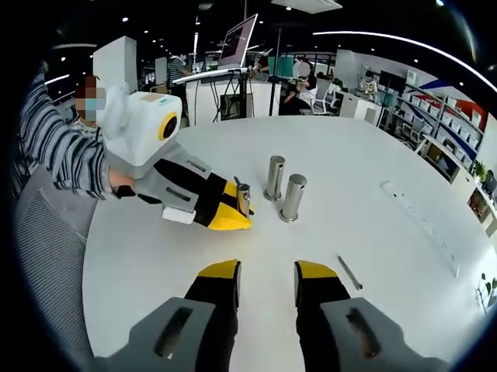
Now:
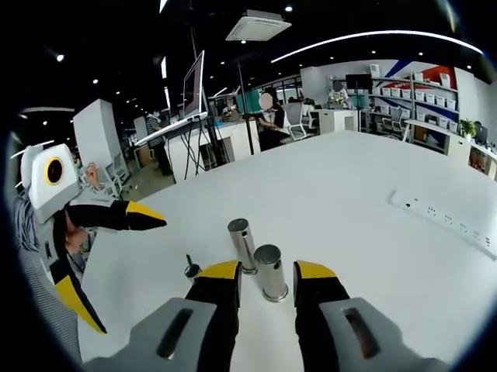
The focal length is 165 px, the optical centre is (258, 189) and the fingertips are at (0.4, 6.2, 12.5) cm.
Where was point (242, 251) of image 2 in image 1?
[273, 179]
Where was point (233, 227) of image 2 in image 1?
[274, 158]
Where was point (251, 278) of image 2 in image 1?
[271, 204]
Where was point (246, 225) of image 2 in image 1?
[283, 161]
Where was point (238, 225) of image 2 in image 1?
[277, 159]
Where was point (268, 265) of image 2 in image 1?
[297, 185]
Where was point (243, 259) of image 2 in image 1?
[271, 186]
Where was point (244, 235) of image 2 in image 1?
[280, 167]
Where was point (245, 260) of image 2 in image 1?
[271, 188]
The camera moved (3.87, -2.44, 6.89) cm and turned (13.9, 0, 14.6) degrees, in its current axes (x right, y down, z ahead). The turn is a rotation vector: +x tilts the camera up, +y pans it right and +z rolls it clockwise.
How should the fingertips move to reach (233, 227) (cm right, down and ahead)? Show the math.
Match in image 1: (274, 158)
Lens distortion: small
With the camera's turn undone = (274, 158) rotated by (-13.9, 0, -14.6) degrees = (271, 195)
Shift in x = 271 - 233 = 38 px
Pixels from centre = 271 - 258 = 13 px
Depth = (focal length * move right - pixels from centre * move ahead) / shift = (165 * 3.87 - 13 * 6.89) / 38 = (638.55 - 89.57) / 38 = 548.98 / 38 = 14.4 cm
Right of the camera = (x - centre x) * depth / focal length = (233 - 258) * 14.4 / 165 = -2.2 cm
Down from the camera = (y - centre y) * depth / focal length = (227 - 189) * 14.4 / 165 = 3.3 cm
From the fingertips = (right, down, depth) - fingertips = (-2.2, 3.3, 14.4) - (0.4, 6.2, 12.5) = (-2.6, -2.9, 1.9) cm
Between the fingers? no
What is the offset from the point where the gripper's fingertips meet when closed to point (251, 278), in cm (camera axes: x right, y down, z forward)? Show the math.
Match in image 1: (271, 204)
Lens distortion: too large to triangulate
Depth by eye ~ 15.9 cm
Right of the camera ~ -0.8 cm
Down from the camera ~ 9.7 cm
From the fingertips = (right, down, depth) - fingertips = (-0.8, 9.7, 15.9) - (0.4, 6.2, 12.5) = (-1.2, 3.5, 3.4) cm
Between the fingers? no
